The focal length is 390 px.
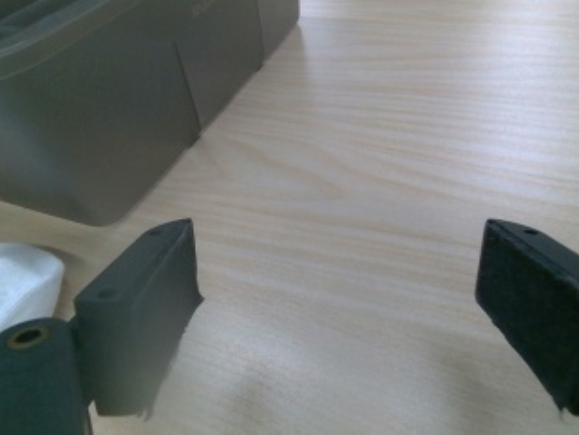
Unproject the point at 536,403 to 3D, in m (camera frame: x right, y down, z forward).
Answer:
(0.067, 0.050, 0.103)

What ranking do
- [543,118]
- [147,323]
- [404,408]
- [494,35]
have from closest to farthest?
[147,323] < [404,408] < [543,118] < [494,35]

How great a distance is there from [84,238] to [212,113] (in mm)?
89

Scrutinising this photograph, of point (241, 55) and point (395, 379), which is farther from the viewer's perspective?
point (241, 55)

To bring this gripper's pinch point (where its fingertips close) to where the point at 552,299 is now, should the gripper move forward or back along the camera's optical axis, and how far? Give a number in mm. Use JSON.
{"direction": "back", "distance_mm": 42}

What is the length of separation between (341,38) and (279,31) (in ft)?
0.133

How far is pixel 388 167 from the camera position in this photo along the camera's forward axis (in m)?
0.171

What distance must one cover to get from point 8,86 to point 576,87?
23.8 centimetres

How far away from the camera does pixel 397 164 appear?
172 millimetres

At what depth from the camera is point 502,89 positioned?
0.198 meters

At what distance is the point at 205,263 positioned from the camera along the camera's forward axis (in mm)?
149

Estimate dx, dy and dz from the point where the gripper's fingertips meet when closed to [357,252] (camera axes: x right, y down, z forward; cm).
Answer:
(1.2, 0.7, 3.1)

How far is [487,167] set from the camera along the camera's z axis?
0.163m

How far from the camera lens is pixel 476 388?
0.353 feet

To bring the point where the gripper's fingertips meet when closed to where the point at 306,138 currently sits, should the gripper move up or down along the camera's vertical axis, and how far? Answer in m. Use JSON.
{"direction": "up", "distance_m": 0.045}

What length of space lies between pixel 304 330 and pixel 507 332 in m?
0.061

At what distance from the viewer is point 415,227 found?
148 millimetres

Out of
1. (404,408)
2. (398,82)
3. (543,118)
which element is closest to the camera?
(404,408)

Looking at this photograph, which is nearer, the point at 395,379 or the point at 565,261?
the point at 565,261

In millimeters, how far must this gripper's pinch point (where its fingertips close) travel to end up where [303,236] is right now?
41

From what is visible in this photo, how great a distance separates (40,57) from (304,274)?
0.103m

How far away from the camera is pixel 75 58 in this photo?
124 millimetres

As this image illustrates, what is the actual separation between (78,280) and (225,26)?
0.135 metres

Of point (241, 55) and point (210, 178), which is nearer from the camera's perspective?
point (210, 178)

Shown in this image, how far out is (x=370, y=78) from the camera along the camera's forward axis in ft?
0.725

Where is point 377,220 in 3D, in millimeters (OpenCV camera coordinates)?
(34, 1, 153)

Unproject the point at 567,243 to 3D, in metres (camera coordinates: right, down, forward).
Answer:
(0.098, 0.009, 0.135)
